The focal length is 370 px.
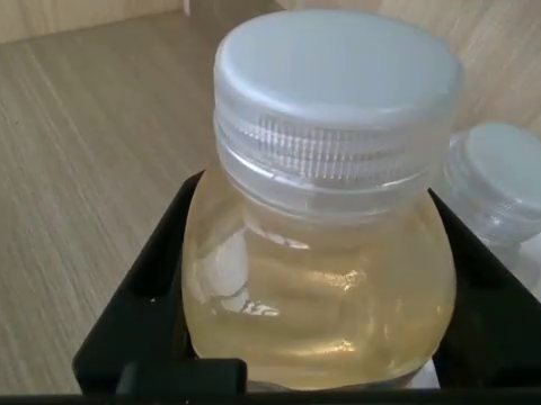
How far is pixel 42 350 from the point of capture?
229mm

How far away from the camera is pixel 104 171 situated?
31.6 cm

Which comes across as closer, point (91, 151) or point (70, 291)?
point (70, 291)

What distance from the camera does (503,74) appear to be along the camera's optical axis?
33.9 cm

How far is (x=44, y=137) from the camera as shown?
327 mm

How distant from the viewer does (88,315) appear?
0.807 feet

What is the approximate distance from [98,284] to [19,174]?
125 mm

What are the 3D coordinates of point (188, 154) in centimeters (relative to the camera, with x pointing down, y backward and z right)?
(-4.5, -34.2, -7.7)

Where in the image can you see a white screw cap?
(337, 84)

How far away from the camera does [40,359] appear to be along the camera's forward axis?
22.6 cm

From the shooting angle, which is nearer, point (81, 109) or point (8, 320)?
point (8, 320)

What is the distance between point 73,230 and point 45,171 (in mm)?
66

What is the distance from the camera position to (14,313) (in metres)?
0.239

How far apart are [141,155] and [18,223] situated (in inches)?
4.34

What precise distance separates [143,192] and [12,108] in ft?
0.526

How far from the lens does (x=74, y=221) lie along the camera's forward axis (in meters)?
0.285

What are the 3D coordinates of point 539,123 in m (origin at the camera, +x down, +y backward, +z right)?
(-0.073, -0.333, 0.245)

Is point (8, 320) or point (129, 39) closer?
point (8, 320)
